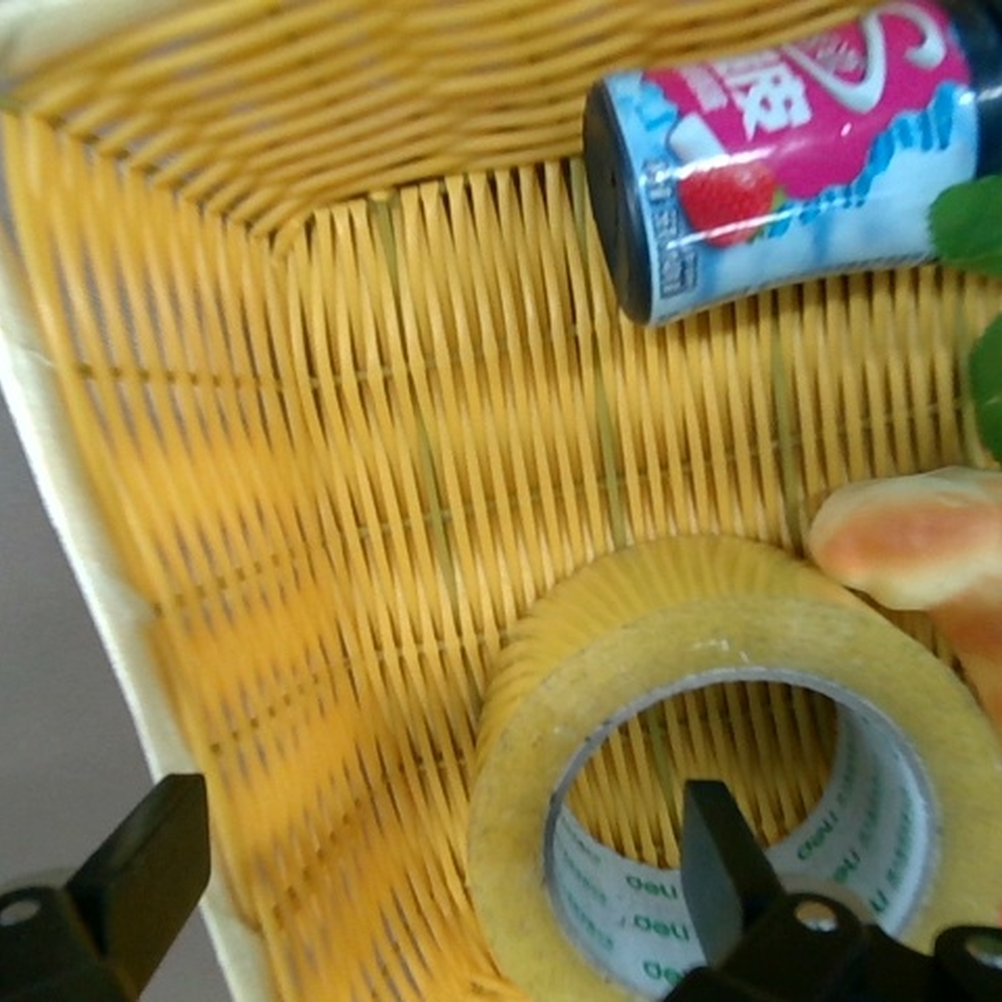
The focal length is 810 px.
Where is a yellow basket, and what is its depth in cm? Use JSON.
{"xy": [330, 387], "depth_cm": 19.7}
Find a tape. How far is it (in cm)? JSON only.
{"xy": [664, 621], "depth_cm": 15.7}
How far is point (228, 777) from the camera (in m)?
0.171
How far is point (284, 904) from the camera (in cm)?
18.1
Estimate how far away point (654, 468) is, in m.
0.201
